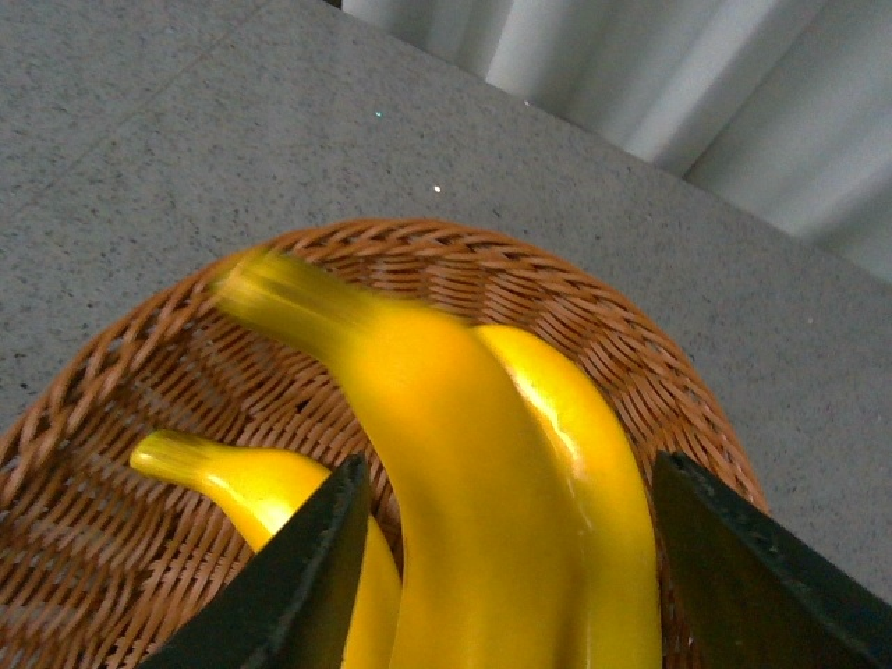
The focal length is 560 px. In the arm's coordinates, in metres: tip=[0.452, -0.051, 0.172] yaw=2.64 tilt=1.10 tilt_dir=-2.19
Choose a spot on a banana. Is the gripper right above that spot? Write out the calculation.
Banana: at (258, 487)
Spot straight below the gripper: (444, 517)
Gap right in the image ≈ -0.050 m
Gap up in the image ≈ 0.023 m
Image right, in the arm's axes = (cos(yaw), sin(yaw)) = (cos(2.64), sin(2.64)) = (-0.877, 0.481)
Image up, in the arm's axes = (-sin(yaw), cos(yaw)) = (-0.481, -0.877)
Move = gap right · image right + gap up · image up = -0.050 · (-0.877, 0.481) + 0.023 · (-0.481, -0.877) = (0.033, -0.044) m
Goal = tip + move = (0.452, -0.051) + (0.033, -0.044) = (0.485, -0.095) m
Distance to move = √(0.033² + (-0.044)²) = 0.055 m
Lined up (within 0.02 m)? 0.055 ≥ 0.02, so no
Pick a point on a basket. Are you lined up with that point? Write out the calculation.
Basket: at (116, 554)
Spot straight below the gripper: (444, 517)
Gap right in the image ≈ -0.094 m
Gap up in the image ≈ 0.002 m
Image right, in the arm's axes = (cos(yaw), sin(yaw)) = (cos(2.64), sin(2.64)) = (-0.877, 0.481)
Image up, in the arm's axes = (-sin(yaw), cos(yaw)) = (-0.481, -0.877)
Move = gap right · image right + gap up · image up = -0.094 · (-0.877, 0.481) + 0.002 · (-0.481, -0.877) = (0.081, -0.047) m
Goal = tip + move = (0.452, -0.051) + (0.081, -0.047) = (0.533, -0.098) m
Distance to move = √(0.081² + (-0.047)²) = 0.094 m
Lined up (within 0.02 m)? 0.094 ≥ 0.02, so no
